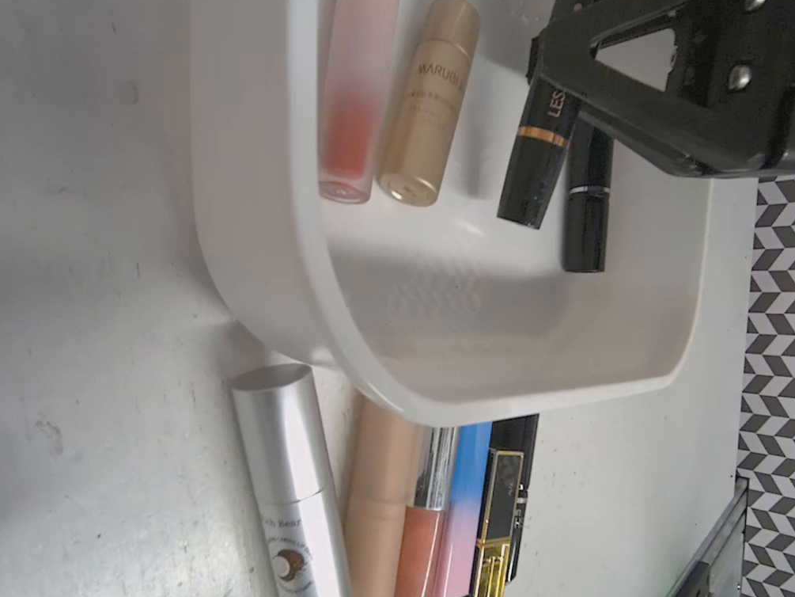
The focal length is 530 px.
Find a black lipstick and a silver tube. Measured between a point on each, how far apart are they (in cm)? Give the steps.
Black lipstick: pixel (535, 165), depth: about 19.7 cm
Silver tube: pixel (297, 501), depth: about 15.5 cm
Offset in the image plane: about 13.4 cm
Depth offset = 19.7 - 15.5 = 4.2 cm
Straight-line distance = sqrt(offset in the image plane^2 + depth offset^2) = sqrt(13.4^2 + 4.2^2) = 14.0 cm
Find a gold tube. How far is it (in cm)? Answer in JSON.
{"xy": [428, 99], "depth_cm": 18.7}
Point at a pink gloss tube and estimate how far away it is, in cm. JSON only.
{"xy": [362, 41], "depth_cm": 16.7}
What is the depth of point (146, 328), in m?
0.140
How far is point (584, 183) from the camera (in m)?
0.279
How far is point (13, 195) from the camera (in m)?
0.117
